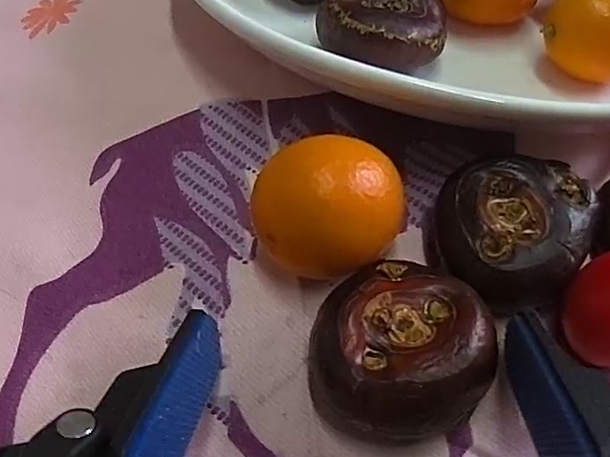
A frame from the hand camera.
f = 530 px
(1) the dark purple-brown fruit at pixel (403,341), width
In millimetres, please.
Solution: 40 millimetres
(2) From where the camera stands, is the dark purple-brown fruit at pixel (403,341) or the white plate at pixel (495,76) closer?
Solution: the dark purple-brown fruit
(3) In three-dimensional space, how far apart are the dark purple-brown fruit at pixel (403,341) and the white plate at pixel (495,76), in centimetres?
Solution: 10.7 centimetres
